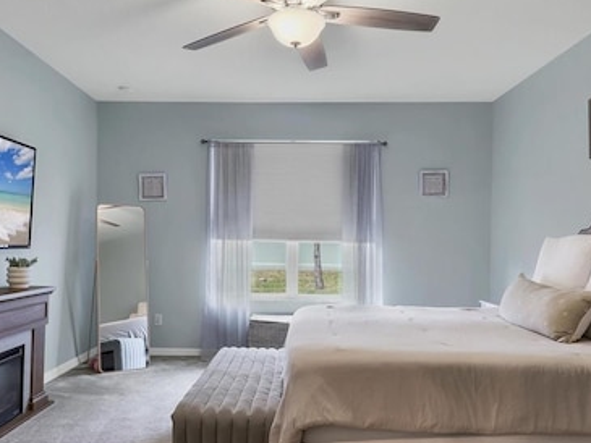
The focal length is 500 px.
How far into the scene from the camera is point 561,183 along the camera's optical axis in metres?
3.78

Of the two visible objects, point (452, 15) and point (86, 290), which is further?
point (86, 290)

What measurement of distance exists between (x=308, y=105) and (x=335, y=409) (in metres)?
3.77

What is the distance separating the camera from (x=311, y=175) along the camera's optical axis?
16.9 ft

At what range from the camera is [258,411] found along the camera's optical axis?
87.9 inches

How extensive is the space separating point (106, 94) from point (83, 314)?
217 cm

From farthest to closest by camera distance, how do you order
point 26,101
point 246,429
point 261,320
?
point 261,320 > point 26,101 > point 246,429

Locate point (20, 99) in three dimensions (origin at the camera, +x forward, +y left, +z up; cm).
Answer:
(382, 205, 91)

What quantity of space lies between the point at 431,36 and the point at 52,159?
322 centimetres

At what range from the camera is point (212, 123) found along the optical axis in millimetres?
5220

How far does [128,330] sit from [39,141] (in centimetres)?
188

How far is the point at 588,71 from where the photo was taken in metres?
3.42

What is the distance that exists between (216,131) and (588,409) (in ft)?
13.8

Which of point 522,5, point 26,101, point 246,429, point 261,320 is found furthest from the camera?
point 261,320

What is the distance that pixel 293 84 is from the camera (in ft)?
15.2

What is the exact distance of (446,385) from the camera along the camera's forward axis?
1.93m

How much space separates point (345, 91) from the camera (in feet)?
15.7

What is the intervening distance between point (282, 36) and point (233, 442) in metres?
1.98

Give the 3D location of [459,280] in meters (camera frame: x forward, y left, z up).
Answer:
(5.09, -1.69, -0.61)

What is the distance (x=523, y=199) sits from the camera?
4.38 m

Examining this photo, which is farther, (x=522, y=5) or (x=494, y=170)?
(x=494, y=170)

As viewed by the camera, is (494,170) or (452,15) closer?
(452,15)

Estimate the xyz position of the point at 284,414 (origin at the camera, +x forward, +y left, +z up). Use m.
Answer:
(1.98, 0.04, -0.77)
